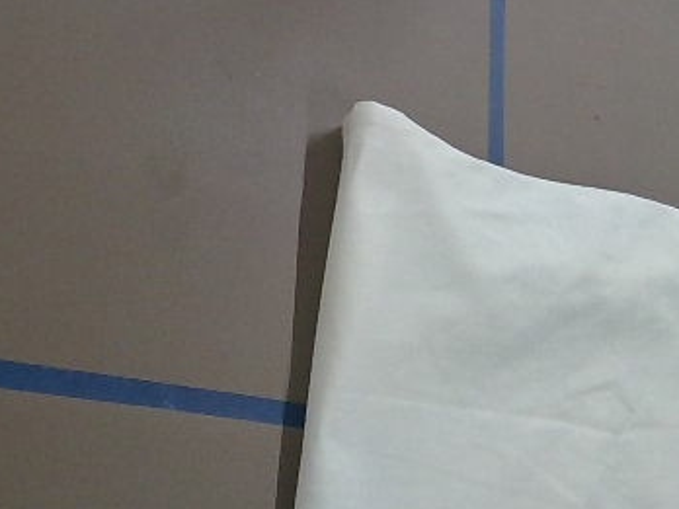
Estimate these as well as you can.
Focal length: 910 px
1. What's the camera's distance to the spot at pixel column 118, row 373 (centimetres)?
It's roughly 34.1 centimetres from the lens.
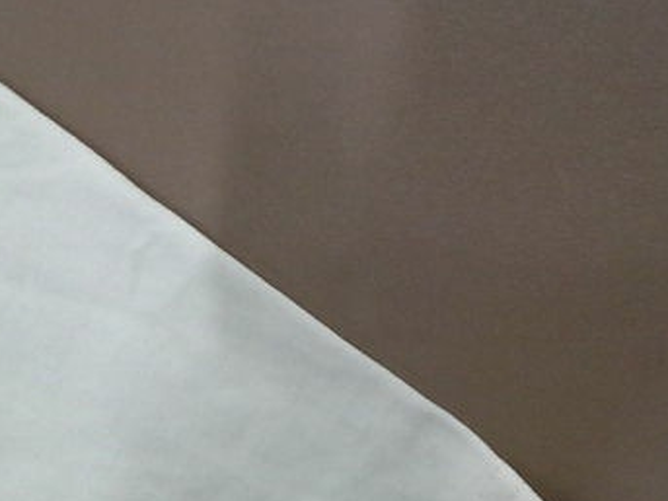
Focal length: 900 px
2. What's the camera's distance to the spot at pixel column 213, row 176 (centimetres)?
It's roughly 21.8 centimetres from the lens.
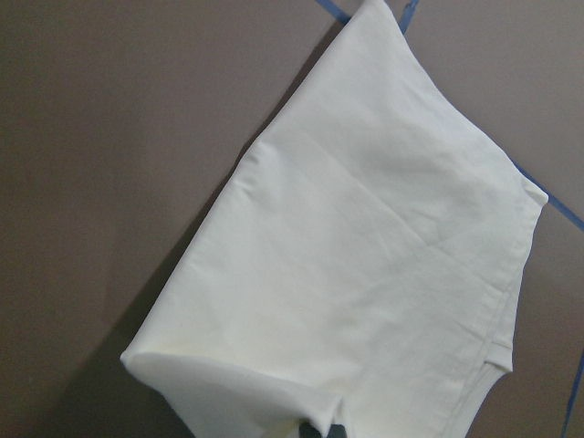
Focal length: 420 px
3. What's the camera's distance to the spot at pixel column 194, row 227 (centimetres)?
It's roughly 30.2 centimetres from the lens.
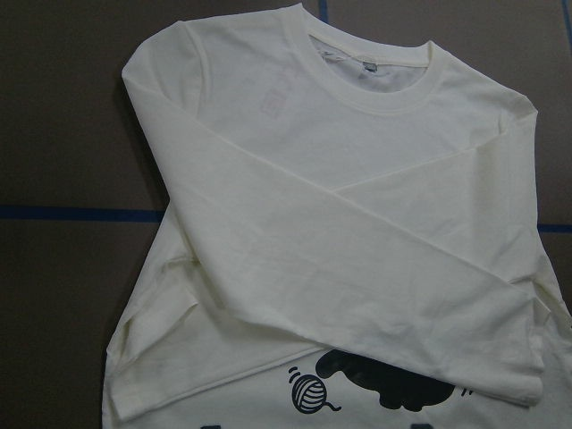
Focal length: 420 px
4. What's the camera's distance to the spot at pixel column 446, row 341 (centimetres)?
It's roughly 40.9 centimetres from the lens.
